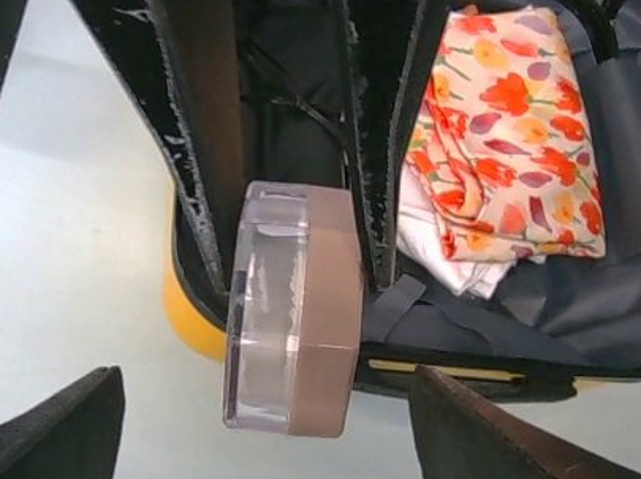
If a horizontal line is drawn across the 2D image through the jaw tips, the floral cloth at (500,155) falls above it.
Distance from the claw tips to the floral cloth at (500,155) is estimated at 40.7cm.
